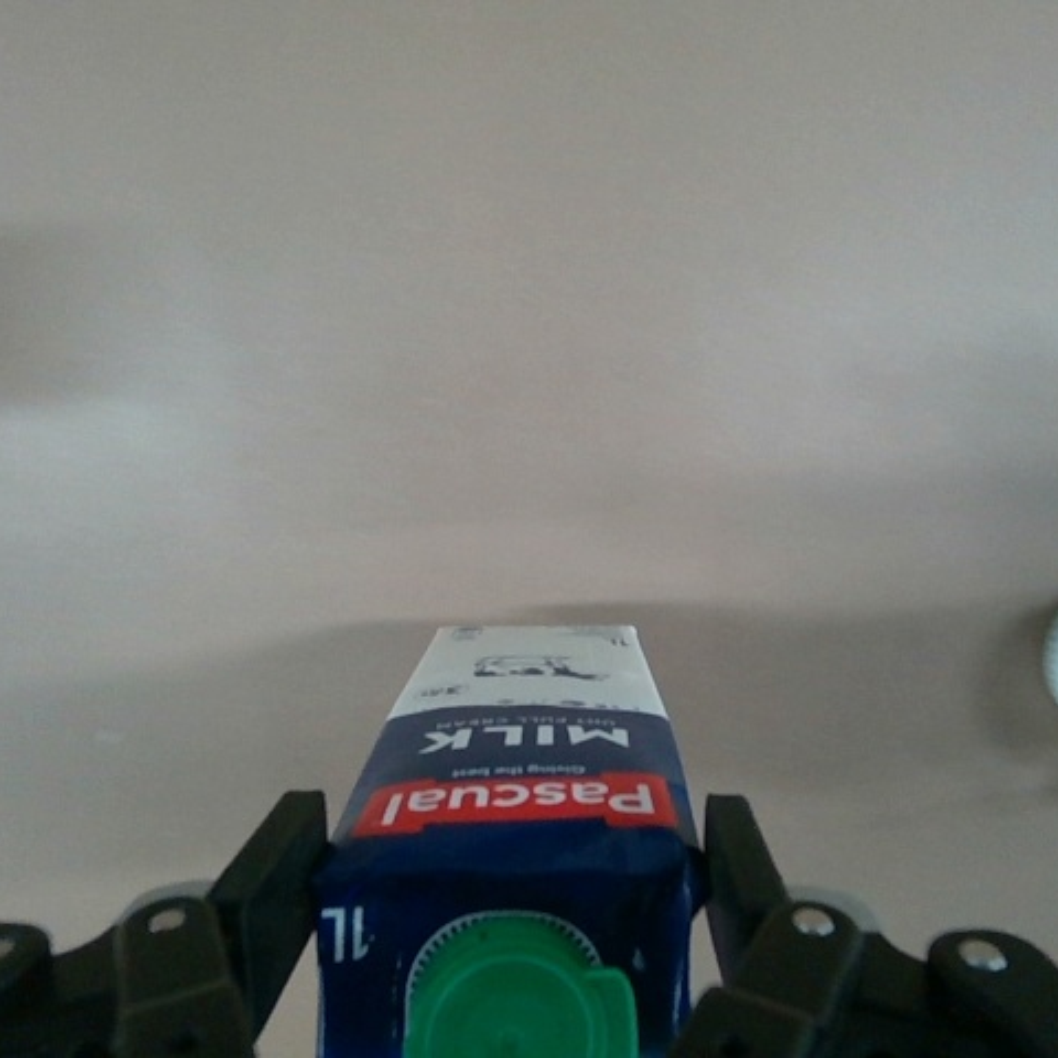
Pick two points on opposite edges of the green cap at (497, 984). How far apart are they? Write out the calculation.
True span ≈ 3.3 cm
Edges: (411, 984), (629, 984)
Span in the image = 629 - 411 = 218 px
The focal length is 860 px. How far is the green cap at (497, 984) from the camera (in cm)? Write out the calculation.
Distance from the camera = focal length · true span / span in the image = 860 · 3.3 / 218 = 13.0 cm
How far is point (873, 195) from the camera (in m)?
0.398
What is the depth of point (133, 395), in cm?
37.9
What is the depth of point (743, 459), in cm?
40.5
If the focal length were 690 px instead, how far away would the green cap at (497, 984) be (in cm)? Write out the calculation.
Distance from the camera = focal length · true span / span in the image = 690 · 3.3 / 218 = 10.4 cm
